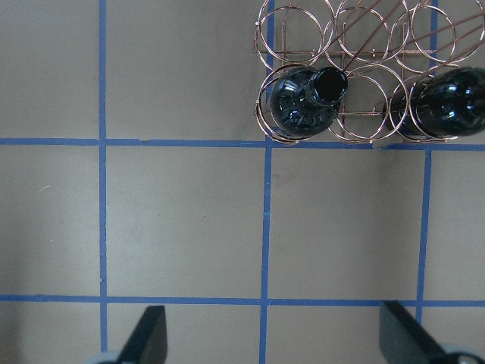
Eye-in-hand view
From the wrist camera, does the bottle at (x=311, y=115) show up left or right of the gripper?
right
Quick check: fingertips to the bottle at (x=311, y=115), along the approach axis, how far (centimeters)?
18.5cm
